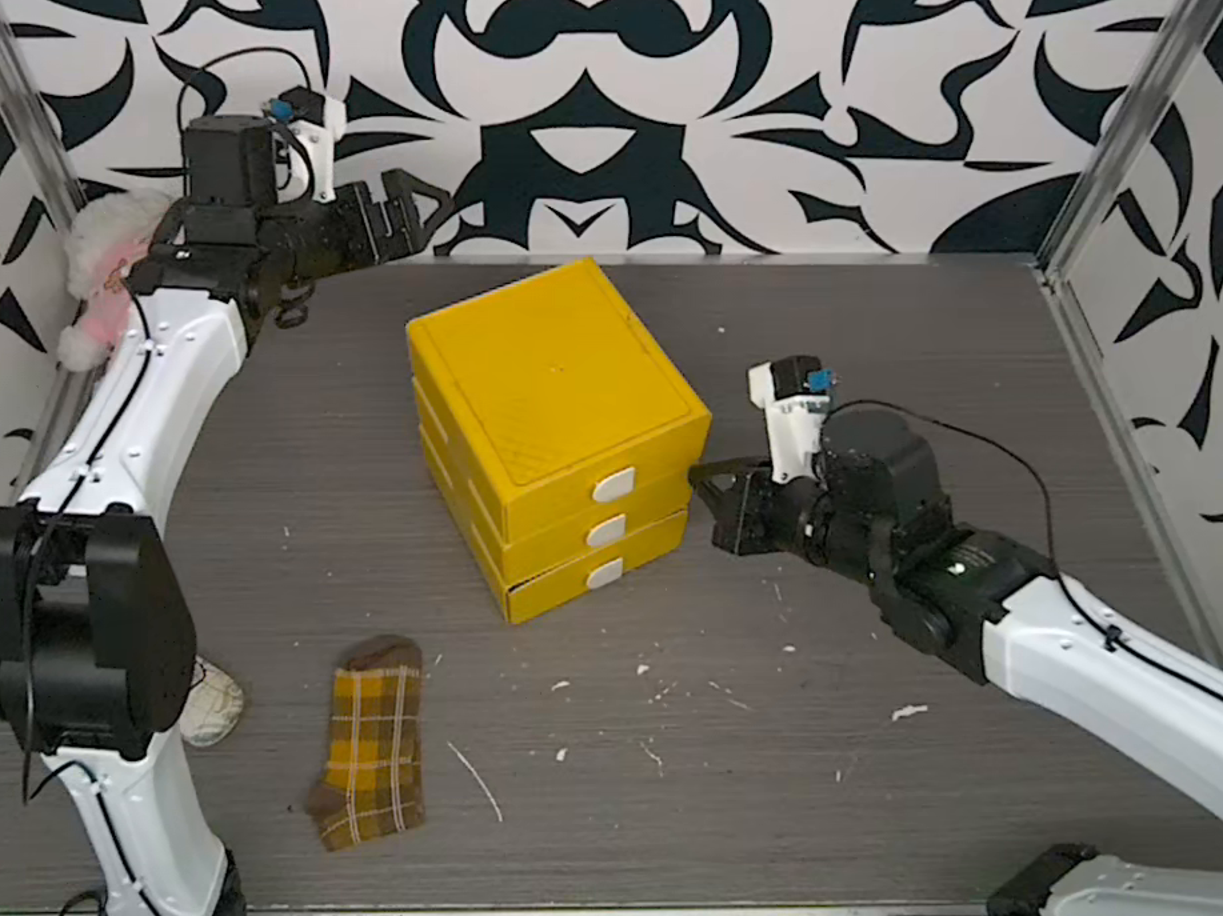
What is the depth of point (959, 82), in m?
1.090
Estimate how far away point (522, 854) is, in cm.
81.9
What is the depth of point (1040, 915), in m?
0.649
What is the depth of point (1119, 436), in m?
1.127
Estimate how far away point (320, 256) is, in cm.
76.7
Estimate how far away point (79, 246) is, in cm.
111.4
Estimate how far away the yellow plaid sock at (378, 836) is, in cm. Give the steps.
Edges: (331, 852), (424, 820)
Real size ≈ 7.7 cm
Size in pixels = √((424 − 331)² + (852 − 820)²) = 98 px
Focal length ≈ 1010 px
Depth = focal length × real size ÷ size in pixels = 1010 × 7.7 ÷ 98 = 79.4 cm
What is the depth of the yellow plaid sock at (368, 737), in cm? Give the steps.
Edges: (368, 632), (368, 842)
Real size ≈ 17.5 cm
Size in pixels = 842 − 632 = 210 px
Depth = focal length × real size ÷ size in pixels = 1010 × 17.5 ÷ 210 = 84.2 cm
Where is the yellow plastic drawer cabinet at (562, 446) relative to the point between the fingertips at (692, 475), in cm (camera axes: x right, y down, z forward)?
-10.8, -2.6, -2.8
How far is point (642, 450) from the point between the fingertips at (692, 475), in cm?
5.9
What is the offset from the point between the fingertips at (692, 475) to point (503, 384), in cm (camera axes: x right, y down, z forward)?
-15.6, -7.4, 0.8
